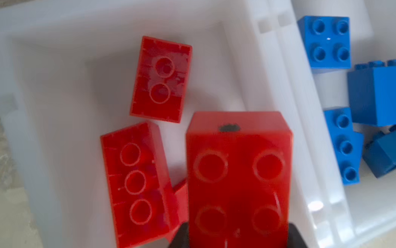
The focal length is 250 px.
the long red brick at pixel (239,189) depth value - 7.9 cm
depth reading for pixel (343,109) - 15.6 cm
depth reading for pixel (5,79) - 11.6 cm
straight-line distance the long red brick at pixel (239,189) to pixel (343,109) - 11.7 cm
